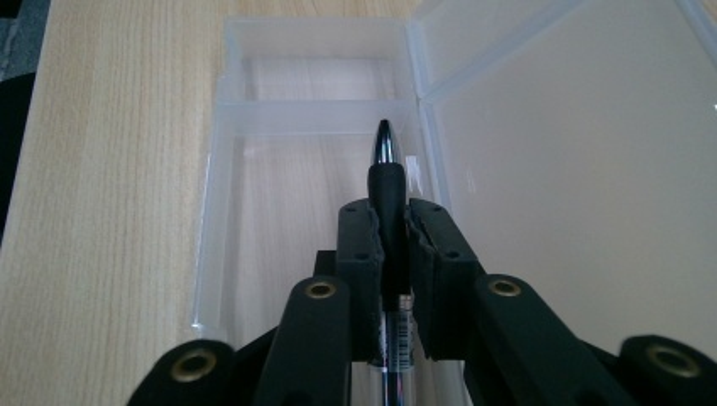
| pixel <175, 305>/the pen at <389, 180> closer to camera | the pen at <389, 180> |
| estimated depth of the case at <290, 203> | 134 mm |
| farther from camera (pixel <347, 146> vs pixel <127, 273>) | pixel <347, 146> |
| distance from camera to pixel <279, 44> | 164 mm |
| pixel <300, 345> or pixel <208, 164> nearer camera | pixel <300, 345> |
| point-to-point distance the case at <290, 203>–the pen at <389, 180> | 52 mm |
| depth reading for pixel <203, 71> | 156 mm |
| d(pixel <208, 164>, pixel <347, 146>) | 53 mm |
